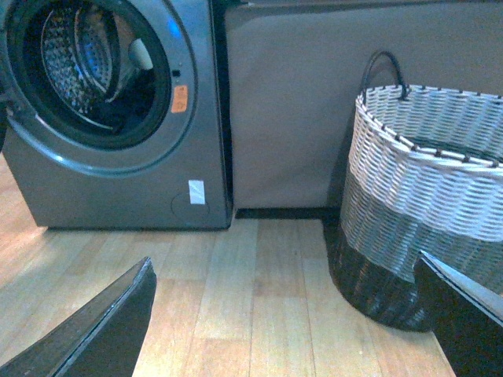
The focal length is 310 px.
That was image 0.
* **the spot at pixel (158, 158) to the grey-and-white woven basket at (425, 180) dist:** 615 mm
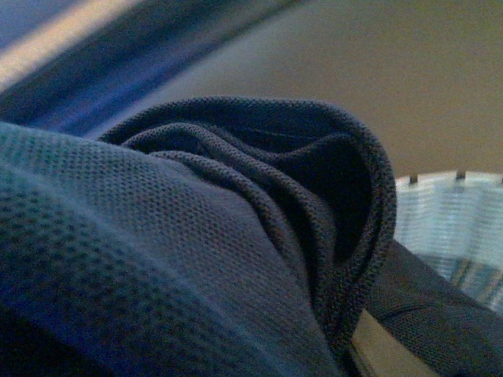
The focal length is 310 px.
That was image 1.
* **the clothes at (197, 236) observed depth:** 61 mm
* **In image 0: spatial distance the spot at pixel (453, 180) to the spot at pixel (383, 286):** 257 mm
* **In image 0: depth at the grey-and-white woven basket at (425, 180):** 494 mm
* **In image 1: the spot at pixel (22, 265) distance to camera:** 46 mm
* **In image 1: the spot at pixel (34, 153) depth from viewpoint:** 60 mm
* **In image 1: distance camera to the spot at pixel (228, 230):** 63 mm
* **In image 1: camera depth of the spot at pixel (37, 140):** 62 mm
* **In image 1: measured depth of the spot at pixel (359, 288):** 69 mm
